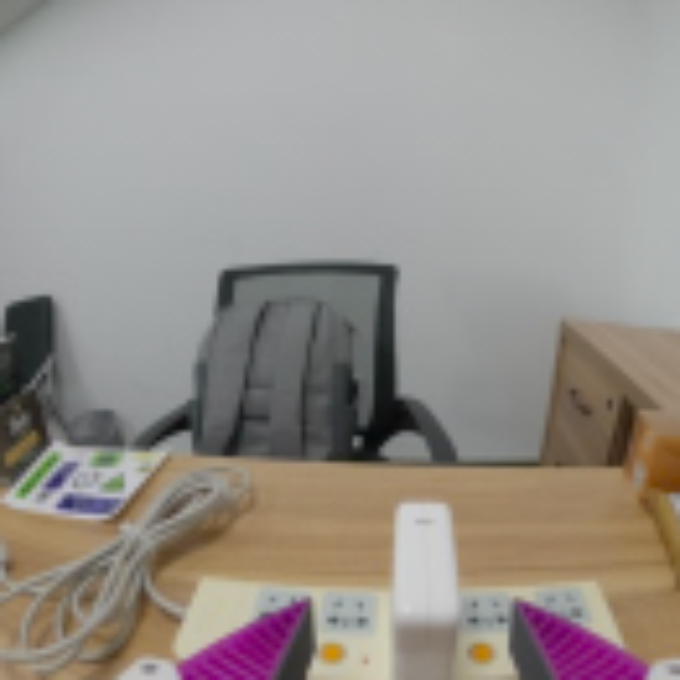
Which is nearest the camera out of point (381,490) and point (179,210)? Point (381,490).
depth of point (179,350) 163 cm.
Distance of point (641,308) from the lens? 136 cm.
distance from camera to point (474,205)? 139 cm.
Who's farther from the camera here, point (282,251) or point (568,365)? Point (282,251).
